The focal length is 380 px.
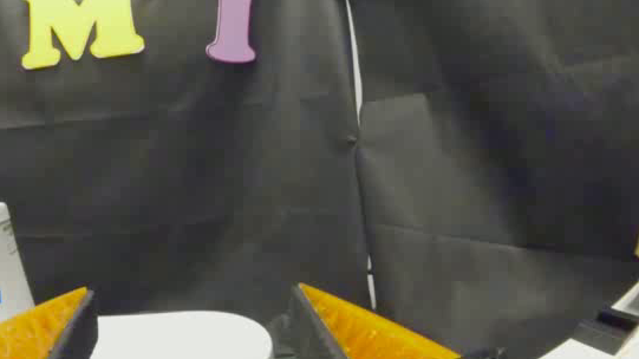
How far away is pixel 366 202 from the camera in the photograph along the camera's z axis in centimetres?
114.4

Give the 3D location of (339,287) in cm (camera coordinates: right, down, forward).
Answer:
(9.0, 42.7, 128.4)

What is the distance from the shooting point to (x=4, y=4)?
0.766 m

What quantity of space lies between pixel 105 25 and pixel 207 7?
1.055 feet

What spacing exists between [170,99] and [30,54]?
0.486 m

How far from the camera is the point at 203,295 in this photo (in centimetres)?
119.7

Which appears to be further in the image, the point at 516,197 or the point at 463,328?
the point at 463,328

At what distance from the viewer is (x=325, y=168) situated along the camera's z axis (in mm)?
1187

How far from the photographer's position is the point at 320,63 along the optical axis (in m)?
1.086

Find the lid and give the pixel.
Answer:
(170,358)

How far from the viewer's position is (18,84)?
846 mm

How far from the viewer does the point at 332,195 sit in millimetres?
1204

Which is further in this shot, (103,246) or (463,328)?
(103,246)

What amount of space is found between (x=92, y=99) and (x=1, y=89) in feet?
1.050

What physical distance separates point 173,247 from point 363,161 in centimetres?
66.5

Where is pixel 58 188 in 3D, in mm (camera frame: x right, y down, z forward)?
(-785, 48, 965)

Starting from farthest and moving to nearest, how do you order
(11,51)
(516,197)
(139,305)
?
(139,305) → (11,51) → (516,197)

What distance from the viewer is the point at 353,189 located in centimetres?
118.8
